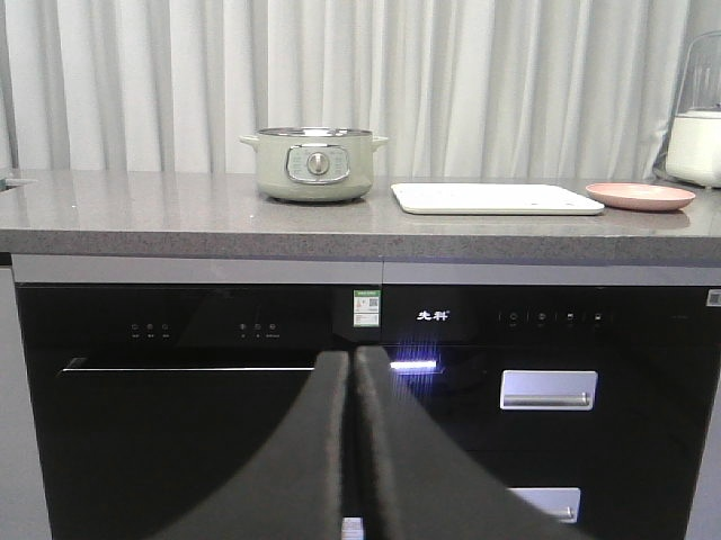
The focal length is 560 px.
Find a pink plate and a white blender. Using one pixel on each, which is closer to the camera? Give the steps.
Pink plate: at (622, 196), depth ≈ 107.0 cm
White blender: at (694, 145), depth ≈ 134.2 cm
Depths: 107.0 < 134.2
Closer to the camera: pink plate
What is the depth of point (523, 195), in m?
1.19
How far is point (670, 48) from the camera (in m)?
1.42
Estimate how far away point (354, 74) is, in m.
1.45
